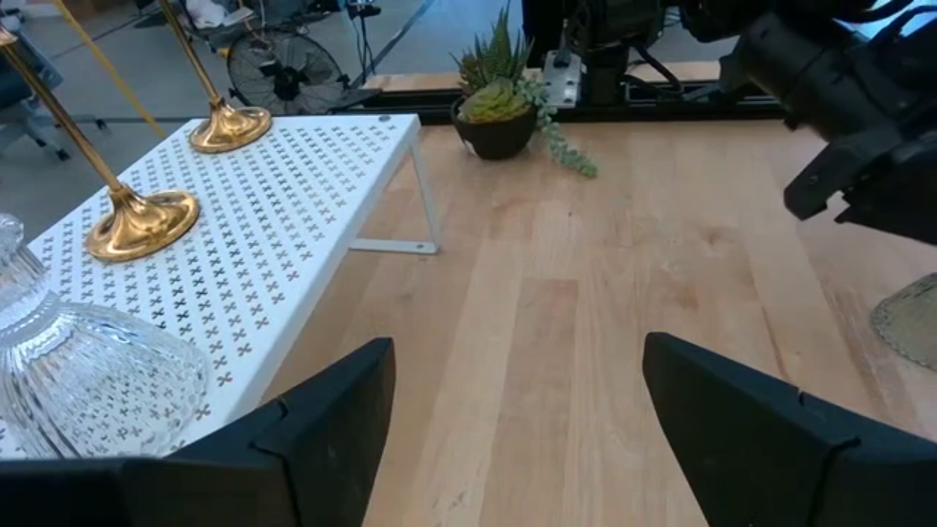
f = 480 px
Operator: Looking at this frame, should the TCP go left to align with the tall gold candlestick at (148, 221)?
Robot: yes
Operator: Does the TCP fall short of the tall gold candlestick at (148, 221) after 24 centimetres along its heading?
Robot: no
